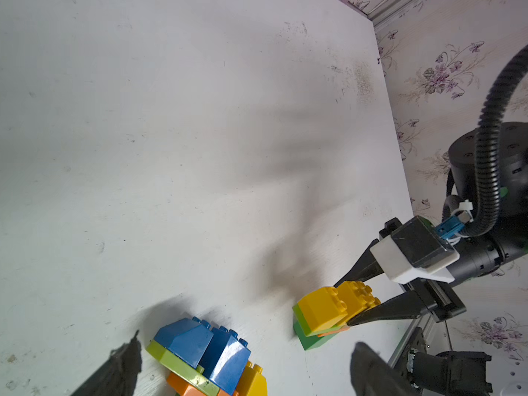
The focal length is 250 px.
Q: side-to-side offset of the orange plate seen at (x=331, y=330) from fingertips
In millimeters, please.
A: 102 mm right
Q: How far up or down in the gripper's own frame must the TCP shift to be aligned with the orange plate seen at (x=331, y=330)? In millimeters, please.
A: 156 mm down
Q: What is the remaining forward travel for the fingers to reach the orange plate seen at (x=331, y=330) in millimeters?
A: 141 mm
